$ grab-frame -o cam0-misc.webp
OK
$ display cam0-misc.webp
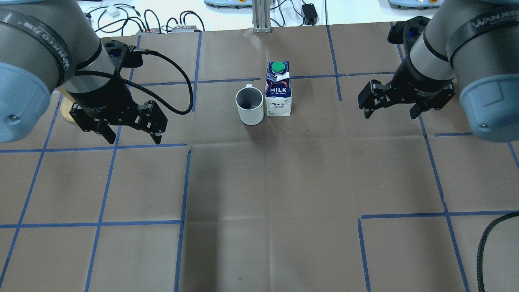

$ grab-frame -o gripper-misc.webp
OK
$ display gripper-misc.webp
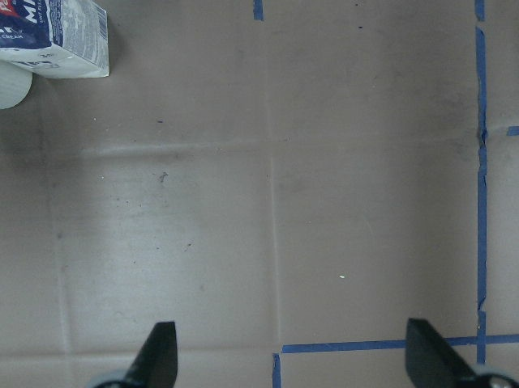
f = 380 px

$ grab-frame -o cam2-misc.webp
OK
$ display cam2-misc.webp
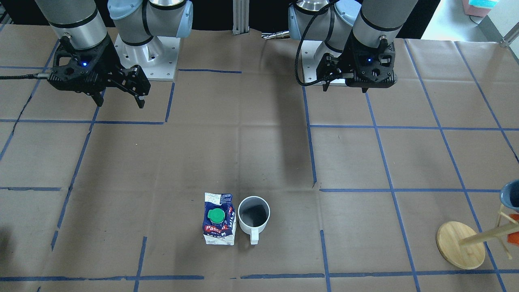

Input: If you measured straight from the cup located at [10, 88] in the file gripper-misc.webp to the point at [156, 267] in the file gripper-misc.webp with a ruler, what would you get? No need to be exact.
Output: 10 in
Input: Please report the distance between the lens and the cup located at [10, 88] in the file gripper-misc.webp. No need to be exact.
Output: 15 in
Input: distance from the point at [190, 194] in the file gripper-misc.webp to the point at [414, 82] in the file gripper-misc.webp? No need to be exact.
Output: 11 in
